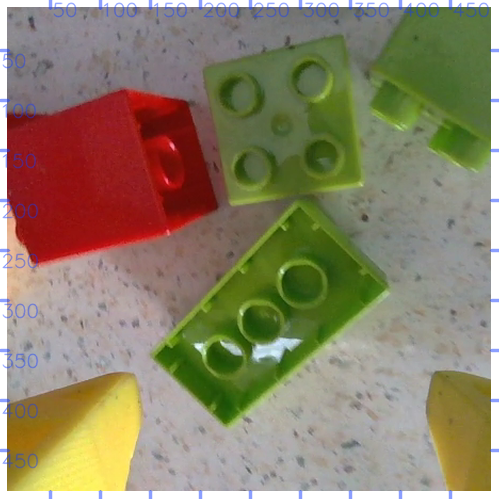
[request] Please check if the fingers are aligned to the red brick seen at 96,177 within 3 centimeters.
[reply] nope
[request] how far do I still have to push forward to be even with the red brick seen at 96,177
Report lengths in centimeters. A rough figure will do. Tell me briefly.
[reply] The approach-axis offset between the TCP and the red brick seen at 96,177 is 2 centimeters.
